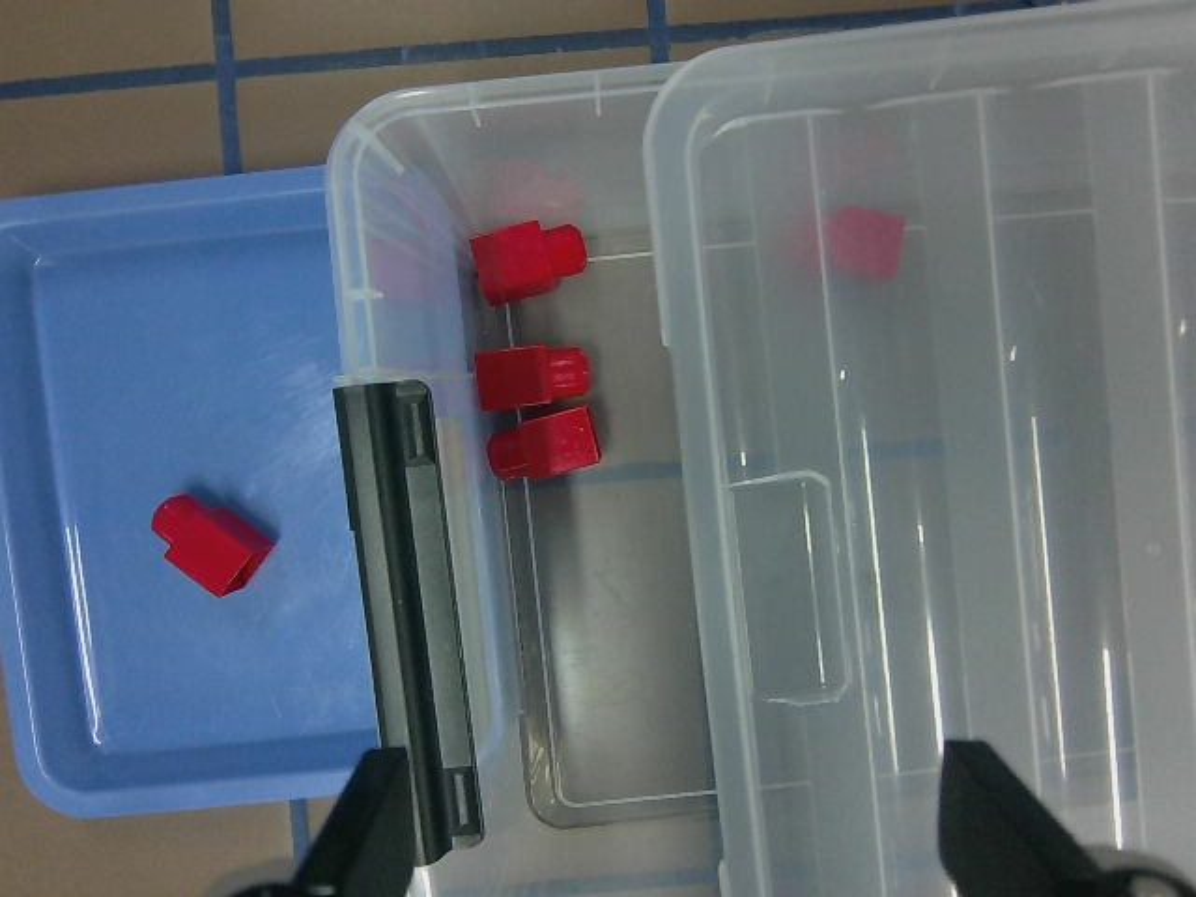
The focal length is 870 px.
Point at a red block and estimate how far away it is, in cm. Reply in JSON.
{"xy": [217, 550], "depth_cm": 45.7}
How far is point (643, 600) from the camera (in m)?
0.483
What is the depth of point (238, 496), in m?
0.483
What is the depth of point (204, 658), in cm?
48.8
